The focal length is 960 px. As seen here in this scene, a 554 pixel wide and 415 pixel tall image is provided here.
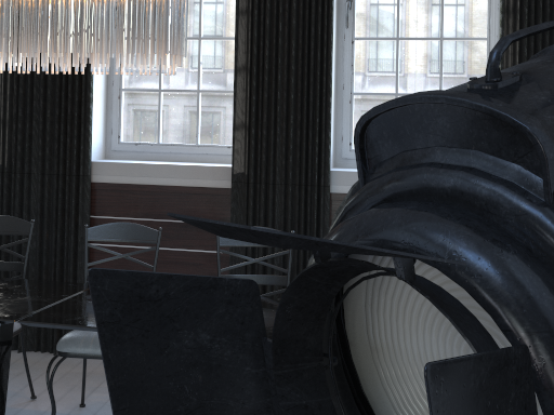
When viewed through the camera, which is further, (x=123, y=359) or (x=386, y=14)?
(x=386, y=14)

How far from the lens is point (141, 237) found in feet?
16.2

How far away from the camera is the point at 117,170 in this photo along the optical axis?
235 inches

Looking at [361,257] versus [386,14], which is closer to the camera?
[361,257]

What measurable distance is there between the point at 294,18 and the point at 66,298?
2265mm

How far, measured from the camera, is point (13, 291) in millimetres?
4351

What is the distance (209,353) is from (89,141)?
5.41 meters

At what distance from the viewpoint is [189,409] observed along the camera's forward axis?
0.66 meters

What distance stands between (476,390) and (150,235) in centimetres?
454

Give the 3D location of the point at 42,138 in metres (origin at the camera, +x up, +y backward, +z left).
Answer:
(0.43, -6.00, 1.48)

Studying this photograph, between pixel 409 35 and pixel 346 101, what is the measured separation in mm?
560

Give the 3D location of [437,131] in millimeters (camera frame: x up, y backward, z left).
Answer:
(50, -625, -104)

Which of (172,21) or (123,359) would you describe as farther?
(172,21)

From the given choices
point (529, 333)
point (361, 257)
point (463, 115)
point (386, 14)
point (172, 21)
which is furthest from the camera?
point (386, 14)

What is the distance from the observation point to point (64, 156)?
19.6 ft

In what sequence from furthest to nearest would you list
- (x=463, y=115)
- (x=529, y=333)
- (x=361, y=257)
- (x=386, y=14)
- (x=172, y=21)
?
(x=386, y=14) > (x=172, y=21) > (x=361, y=257) > (x=463, y=115) > (x=529, y=333)

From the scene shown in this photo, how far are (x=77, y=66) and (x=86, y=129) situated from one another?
202 cm

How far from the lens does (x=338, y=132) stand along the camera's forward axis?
6013mm

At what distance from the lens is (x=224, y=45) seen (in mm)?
6136

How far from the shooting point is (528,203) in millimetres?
568

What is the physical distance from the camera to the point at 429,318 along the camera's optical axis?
0.68m

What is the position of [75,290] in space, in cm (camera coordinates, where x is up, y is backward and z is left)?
(-38, -443, 93)

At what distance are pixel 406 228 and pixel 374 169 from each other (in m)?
0.10
